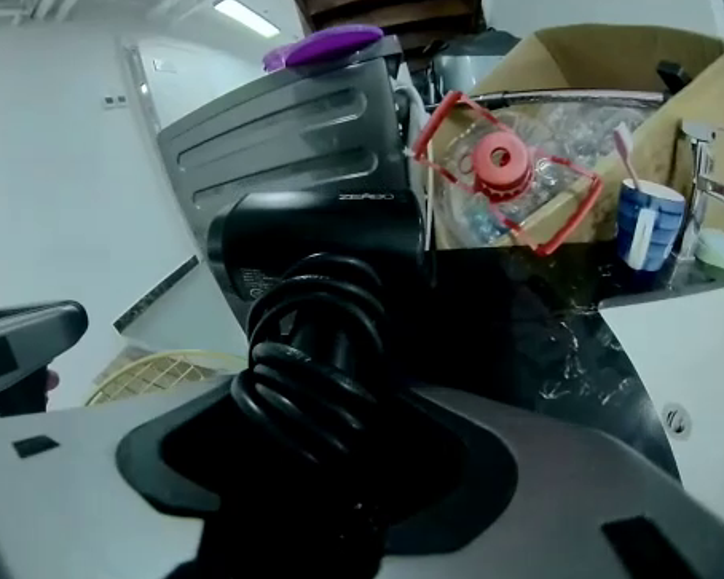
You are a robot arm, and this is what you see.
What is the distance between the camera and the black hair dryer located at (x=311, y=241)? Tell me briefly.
Close to 4 inches.

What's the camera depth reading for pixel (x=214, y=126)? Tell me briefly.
Estimated at 13 inches.

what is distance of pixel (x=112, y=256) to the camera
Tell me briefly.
I'd say 42 inches.

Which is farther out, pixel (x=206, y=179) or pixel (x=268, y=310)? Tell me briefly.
Pixel (x=206, y=179) is the more distant one.

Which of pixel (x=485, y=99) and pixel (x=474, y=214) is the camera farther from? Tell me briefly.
The more distant is pixel (x=485, y=99).

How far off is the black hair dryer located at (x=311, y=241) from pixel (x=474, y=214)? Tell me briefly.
Estimated: 11 inches.

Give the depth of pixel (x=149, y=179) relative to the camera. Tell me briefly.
Its depth is about 50 inches.

